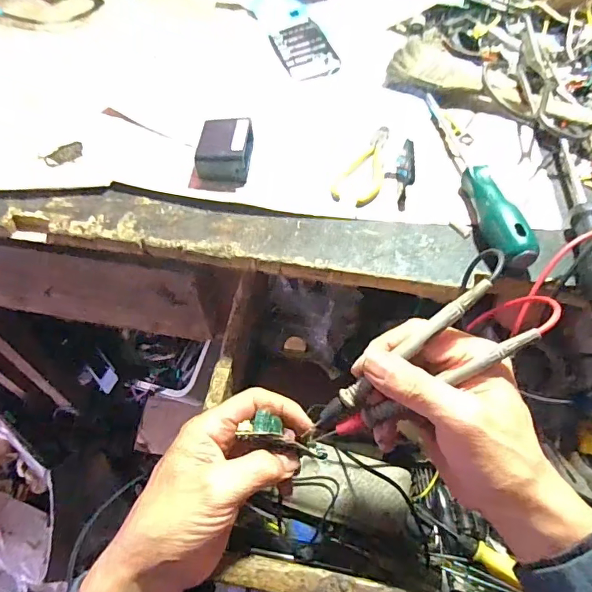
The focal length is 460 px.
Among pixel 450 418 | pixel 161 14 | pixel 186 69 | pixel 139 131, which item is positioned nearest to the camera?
pixel 450 418

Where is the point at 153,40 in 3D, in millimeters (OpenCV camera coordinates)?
(-163, -291, 508)

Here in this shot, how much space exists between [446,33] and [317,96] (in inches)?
7.63

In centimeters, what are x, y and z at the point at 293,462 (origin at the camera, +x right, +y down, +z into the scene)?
(-0.2, 11.0, 30.5)

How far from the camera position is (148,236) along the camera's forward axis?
35.0 cm

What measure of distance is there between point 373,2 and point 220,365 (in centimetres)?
44.3

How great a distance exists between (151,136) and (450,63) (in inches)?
11.55

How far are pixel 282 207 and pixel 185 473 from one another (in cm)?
20.8

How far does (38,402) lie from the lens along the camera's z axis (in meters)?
0.977

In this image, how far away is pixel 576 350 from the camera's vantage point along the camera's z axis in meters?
0.445

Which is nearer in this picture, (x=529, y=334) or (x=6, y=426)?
(x=529, y=334)

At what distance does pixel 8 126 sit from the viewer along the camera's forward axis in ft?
1.391

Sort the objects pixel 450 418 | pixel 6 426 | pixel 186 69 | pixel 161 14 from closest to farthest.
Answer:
pixel 450 418
pixel 186 69
pixel 161 14
pixel 6 426

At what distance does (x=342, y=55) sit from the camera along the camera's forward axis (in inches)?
18.60

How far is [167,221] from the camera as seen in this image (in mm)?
359

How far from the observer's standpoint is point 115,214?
366 mm

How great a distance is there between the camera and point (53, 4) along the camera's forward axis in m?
0.554

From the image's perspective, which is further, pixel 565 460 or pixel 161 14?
pixel 161 14

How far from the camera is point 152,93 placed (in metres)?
0.451

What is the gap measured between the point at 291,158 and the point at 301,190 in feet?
0.129

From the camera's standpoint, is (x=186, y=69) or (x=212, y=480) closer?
(x=212, y=480)

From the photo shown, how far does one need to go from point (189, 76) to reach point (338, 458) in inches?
15.97

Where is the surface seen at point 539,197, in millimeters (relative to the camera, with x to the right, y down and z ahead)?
(194, -79, 368)
